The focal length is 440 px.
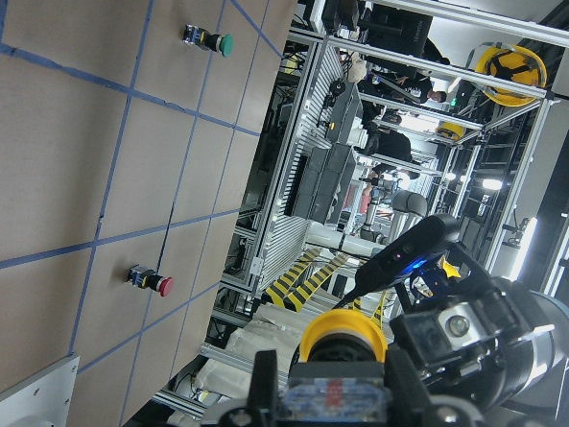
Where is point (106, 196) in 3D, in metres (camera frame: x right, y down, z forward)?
(-0.275, -0.027, 0.696)

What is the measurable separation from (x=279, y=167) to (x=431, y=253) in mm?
1531

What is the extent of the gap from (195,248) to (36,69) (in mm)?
679

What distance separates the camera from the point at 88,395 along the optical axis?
0.84 metres

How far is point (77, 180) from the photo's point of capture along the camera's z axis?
0.62 metres

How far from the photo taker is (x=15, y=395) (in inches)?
24.25

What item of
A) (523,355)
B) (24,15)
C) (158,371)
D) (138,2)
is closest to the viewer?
(523,355)

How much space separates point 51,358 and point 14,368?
74 millimetres

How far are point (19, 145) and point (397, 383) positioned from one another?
0.51 m

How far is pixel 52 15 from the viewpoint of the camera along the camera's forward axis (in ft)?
1.61

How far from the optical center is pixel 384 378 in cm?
14.8

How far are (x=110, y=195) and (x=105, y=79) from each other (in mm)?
184

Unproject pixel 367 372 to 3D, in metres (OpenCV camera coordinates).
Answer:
(0.027, 0.052, 0.143)

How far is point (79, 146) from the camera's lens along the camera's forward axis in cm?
59.9

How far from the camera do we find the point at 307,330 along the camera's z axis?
0.19m

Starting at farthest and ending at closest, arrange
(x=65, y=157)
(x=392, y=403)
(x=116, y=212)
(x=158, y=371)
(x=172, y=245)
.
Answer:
(x=158, y=371) → (x=172, y=245) → (x=116, y=212) → (x=65, y=157) → (x=392, y=403)

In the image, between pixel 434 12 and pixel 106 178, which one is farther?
pixel 434 12

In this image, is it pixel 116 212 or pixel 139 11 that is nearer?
pixel 139 11

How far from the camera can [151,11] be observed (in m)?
0.65

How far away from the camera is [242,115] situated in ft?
3.77

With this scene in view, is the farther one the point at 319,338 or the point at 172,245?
the point at 172,245

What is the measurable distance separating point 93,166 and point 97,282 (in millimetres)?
212

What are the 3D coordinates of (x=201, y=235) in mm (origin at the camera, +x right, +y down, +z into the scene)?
(-212, 56, 1133)
